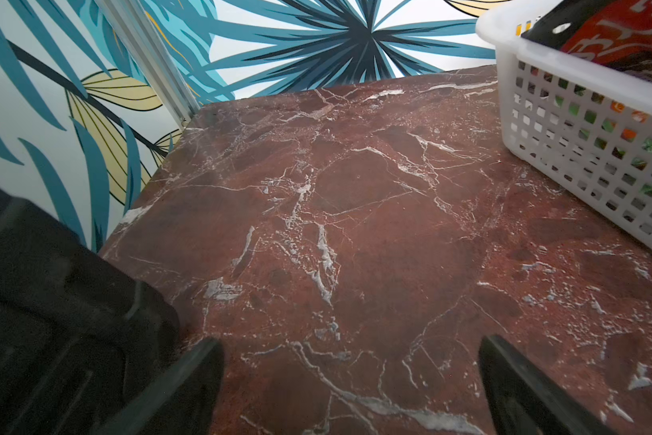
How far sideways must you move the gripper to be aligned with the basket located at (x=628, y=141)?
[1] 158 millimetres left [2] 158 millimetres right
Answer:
[2] 158 millimetres right
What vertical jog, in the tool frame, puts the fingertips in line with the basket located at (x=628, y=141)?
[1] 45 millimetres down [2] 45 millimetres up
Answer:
[2] 45 millimetres up
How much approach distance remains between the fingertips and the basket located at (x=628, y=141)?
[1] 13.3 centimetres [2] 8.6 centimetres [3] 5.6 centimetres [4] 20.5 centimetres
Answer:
[2] 8.6 centimetres
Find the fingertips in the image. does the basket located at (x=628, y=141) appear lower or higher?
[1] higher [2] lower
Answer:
[1] higher
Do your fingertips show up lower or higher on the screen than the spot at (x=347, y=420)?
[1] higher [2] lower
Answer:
[1] higher
